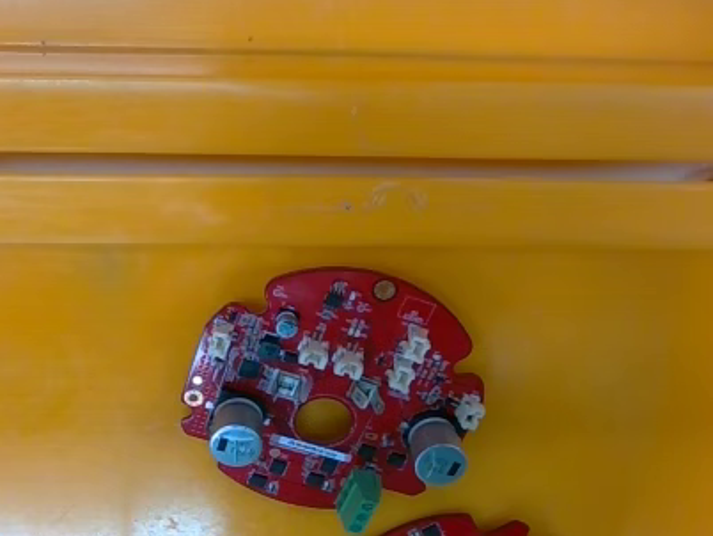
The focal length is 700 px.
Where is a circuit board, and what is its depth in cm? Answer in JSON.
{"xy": [385, 352], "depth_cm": 21.1}
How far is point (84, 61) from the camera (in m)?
0.19
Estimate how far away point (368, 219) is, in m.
0.14
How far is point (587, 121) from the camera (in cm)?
14.0
